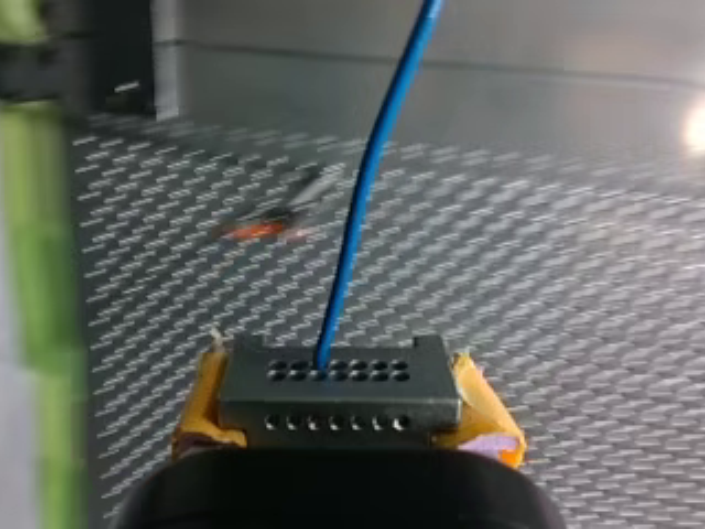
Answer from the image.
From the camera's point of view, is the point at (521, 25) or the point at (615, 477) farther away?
point at (615, 477)
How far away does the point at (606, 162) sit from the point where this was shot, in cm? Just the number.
42.6
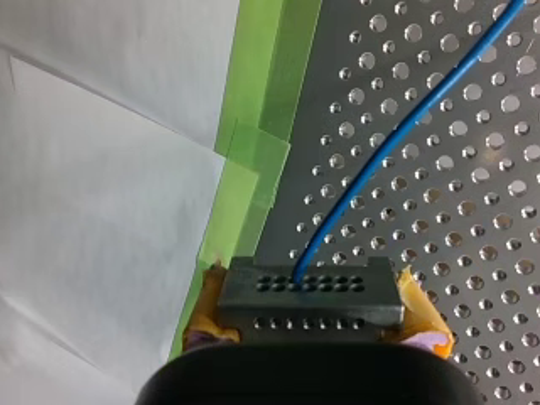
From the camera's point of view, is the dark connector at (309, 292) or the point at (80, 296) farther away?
point at (80, 296)
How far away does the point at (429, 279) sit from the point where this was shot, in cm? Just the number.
30.0
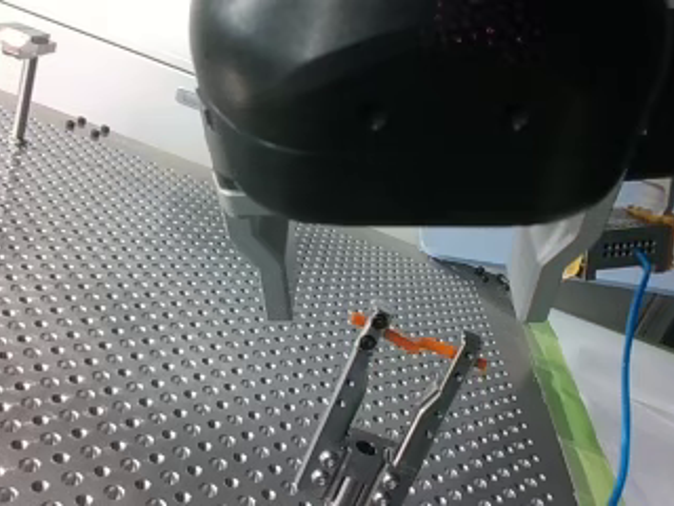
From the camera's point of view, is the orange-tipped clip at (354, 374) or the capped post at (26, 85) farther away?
capped post
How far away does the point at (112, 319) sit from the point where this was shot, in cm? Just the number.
43.1
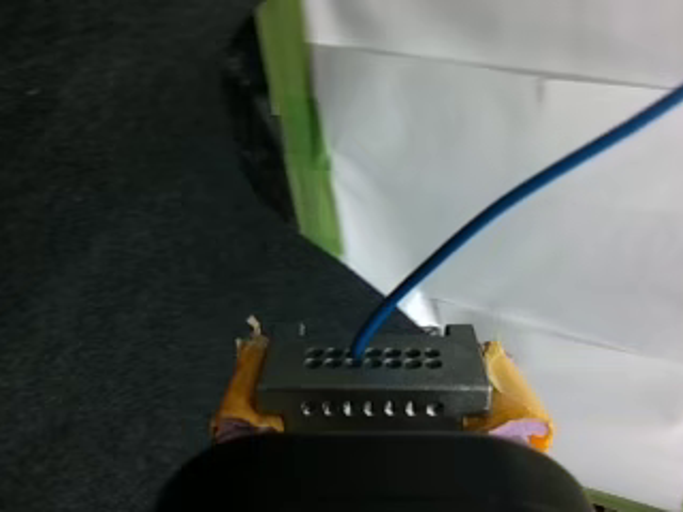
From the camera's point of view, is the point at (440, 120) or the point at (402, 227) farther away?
point at (402, 227)
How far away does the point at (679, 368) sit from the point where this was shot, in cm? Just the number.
54.2
